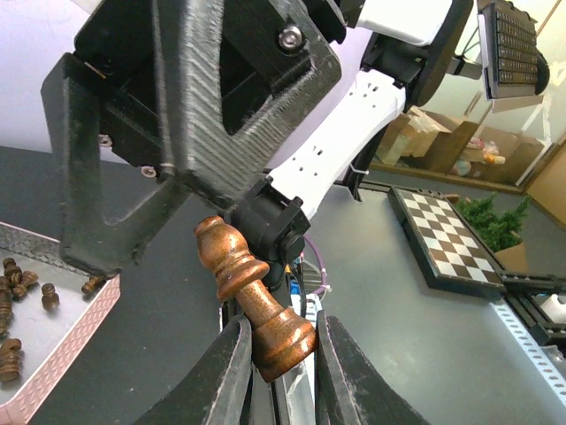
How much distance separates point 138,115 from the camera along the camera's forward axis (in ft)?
0.42

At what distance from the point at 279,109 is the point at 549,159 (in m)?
4.30

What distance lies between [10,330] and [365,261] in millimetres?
494

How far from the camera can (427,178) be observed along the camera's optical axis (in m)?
3.31

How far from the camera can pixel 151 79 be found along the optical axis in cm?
13.1

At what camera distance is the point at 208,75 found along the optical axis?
0.08 metres

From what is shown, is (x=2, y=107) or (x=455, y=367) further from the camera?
(x=2, y=107)

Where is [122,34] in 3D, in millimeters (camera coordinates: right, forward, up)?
(-54, 115, 61)

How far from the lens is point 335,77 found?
0.386ft

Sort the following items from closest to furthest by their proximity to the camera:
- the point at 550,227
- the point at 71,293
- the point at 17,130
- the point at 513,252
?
1. the point at 71,293
2. the point at 17,130
3. the point at 513,252
4. the point at 550,227

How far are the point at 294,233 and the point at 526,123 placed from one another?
3.89 m

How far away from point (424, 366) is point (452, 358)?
5.5 centimetres

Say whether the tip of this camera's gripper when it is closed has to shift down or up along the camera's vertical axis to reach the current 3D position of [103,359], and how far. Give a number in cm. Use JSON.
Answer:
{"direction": "down", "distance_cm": 11.7}

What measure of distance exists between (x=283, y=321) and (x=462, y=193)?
361.2 centimetres

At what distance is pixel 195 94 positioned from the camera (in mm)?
74

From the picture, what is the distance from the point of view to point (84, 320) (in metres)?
0.34

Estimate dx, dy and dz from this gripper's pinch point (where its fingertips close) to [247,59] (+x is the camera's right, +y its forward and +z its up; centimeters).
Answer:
(-1.2, 1.3, 8.2)

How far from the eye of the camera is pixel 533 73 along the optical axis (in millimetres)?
710

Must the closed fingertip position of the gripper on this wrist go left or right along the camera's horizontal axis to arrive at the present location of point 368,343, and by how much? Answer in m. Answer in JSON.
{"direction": "right", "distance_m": 0.113}

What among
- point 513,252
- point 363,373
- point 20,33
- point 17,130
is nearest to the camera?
point 363,373

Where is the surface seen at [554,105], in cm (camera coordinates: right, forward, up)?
(252.6, 320.8, 102.2)

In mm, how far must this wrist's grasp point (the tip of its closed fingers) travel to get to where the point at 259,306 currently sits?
15

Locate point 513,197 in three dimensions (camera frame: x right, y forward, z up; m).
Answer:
(2.357, 3.530, 0.176)

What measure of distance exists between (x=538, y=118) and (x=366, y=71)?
383.8cm

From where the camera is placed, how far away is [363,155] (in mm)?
740

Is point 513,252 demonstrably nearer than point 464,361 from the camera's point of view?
No
